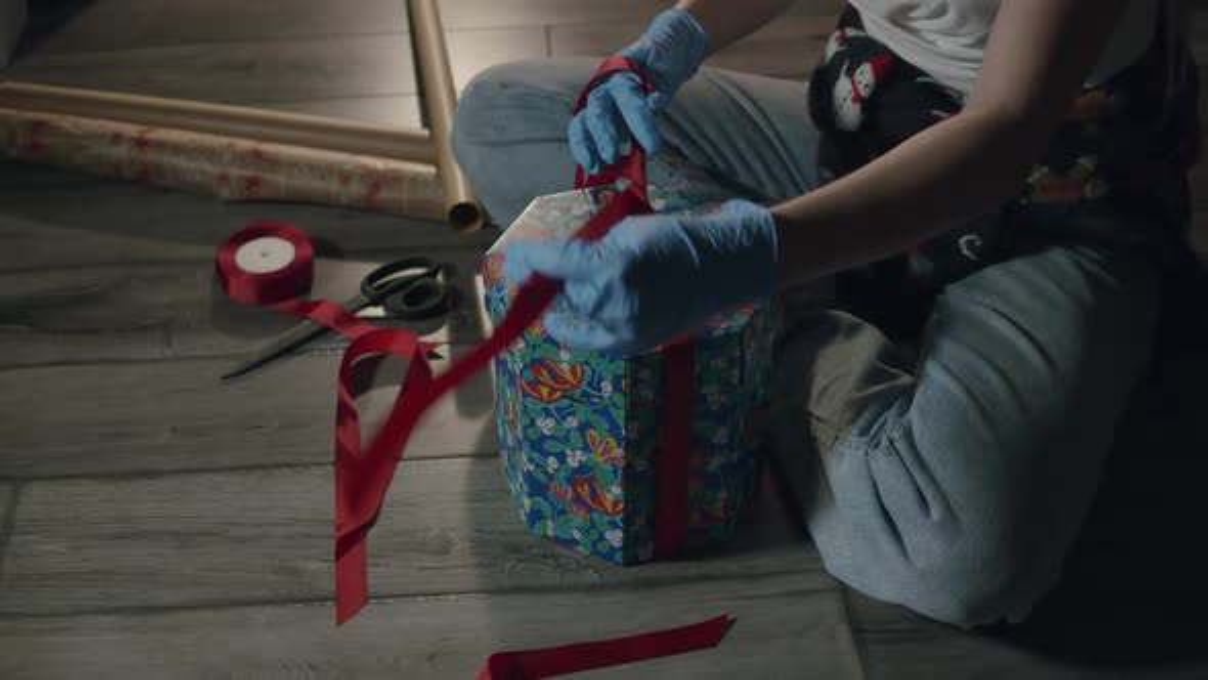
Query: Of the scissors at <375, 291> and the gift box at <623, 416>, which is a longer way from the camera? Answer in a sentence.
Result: Seen from the camera, of the scissors at <375, 291> and the gift box at <623, 416> the further one is the scissors.
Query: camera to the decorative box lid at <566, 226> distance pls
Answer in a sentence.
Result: The camera depth at the decorative box lid at <566, 226> is 1.45 meters.
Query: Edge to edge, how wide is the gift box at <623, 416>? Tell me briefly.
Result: The gift box at <623, 416> measures 0.20 meters across.
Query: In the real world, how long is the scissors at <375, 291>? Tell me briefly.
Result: At its longest, the scissors at <375, 291> measure roughly 0.22 meters.
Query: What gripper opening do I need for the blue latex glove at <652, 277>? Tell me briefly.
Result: The blue latex glove at <652, 277> measures 0.08 meters across.
